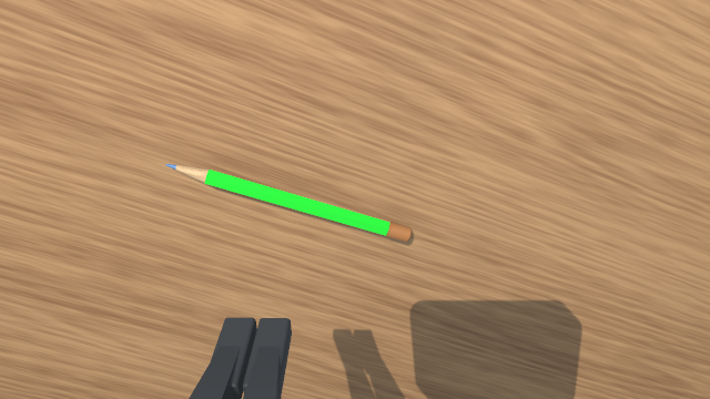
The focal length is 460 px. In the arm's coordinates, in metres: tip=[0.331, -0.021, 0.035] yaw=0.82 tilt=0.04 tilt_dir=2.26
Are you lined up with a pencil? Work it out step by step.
Pencil: pixel (296, 202)
Going straight down, the gripper lands at: (295, 189)
Error right in the picture ≈ 0.001 m
Error up in the picture ≈ -0.003 m
Picture right, in the arm's axes = (cos(yaw), sin(yaw)) = (cos(0.82), sin(0.82)) = (0.682, 0.731)
Picture up, in the arm's axes = (-sin(yaw), cos(yaw)) = (-0.731, 0.682)
Move = error right · picture right + error up · picture up = 0.001 · (0.682, 0.731) + (-0.003) · (-0.731, 0.682) = (0.003, -0.001) m
Goal = tip + move = (0.331, -0.021) + (0.003, -0.001) = (0.334, -0.022) m
Length of the move = √(0.003² + (-0.001)²) = 0.003 m
Lined up (within 0.02 m)? 0.003 < 0.02, so yes
